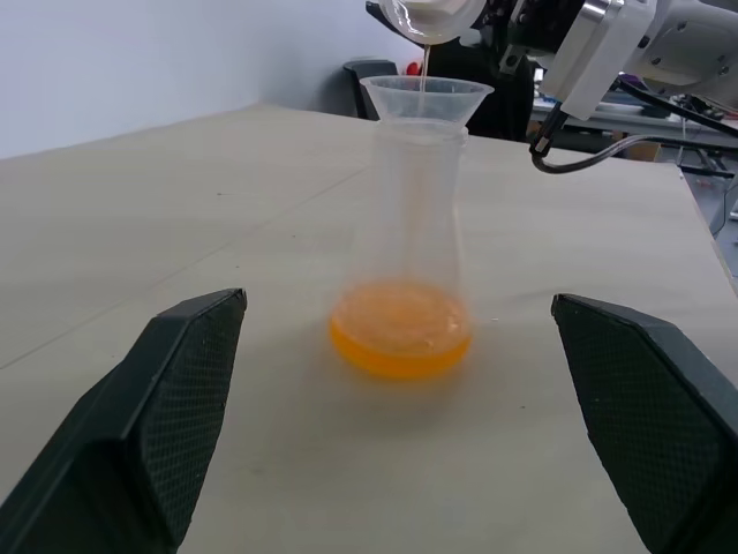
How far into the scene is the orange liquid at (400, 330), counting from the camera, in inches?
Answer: 9.9 in
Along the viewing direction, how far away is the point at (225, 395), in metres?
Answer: 0.088 m
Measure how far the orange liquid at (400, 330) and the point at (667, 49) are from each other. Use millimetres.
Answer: 206 mm
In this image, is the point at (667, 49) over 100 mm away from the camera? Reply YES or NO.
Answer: YES
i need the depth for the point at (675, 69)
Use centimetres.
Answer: 24.7 cm
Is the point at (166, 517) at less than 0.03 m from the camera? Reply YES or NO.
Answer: NO
